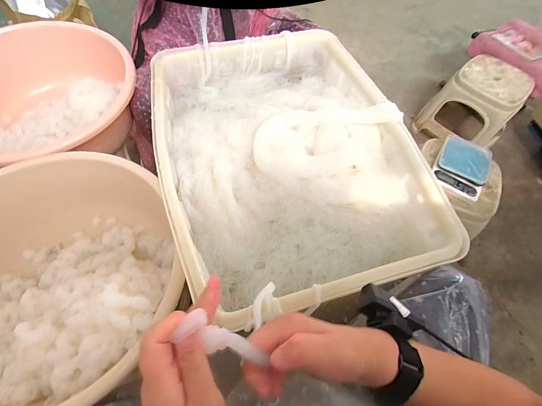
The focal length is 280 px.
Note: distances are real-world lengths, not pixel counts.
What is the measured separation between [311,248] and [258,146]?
10.02 inches

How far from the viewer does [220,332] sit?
24.2 cm

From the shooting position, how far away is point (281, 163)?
2.101 ft

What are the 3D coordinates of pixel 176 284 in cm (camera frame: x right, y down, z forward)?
(-15.9, 13.8, 48.1)

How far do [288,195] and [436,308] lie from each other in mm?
335

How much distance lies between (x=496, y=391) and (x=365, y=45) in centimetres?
164.4

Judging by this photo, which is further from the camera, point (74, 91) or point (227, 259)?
point (74, 91)

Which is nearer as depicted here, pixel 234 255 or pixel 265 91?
pixel 234 255

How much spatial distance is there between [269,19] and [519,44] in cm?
98.7

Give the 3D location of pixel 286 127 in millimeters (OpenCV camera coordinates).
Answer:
(36, -177, 665)

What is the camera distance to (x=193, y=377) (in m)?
0.22

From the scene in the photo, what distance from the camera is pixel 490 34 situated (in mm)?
1131

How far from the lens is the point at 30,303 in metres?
0.52

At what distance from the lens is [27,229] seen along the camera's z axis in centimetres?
64.4

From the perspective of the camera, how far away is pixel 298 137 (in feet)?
2.17

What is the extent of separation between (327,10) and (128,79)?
4.563 ft

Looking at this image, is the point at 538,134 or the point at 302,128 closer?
the point at 302,128

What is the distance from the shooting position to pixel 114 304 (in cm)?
43.1

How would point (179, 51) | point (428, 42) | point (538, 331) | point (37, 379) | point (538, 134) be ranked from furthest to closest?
1. point (428, 42)
2. point (538, 134)
3. point (538, 331)
4. point (179, 51)
5. point (37, 379)

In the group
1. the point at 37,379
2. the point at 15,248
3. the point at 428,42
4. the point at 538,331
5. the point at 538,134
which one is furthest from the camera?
the point at 428,42

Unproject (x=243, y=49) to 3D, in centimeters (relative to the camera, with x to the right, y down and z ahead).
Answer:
(-7.3, -40.3, 74.7)

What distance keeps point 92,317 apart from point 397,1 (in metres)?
2.15

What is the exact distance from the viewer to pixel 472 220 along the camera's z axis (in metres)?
0.76
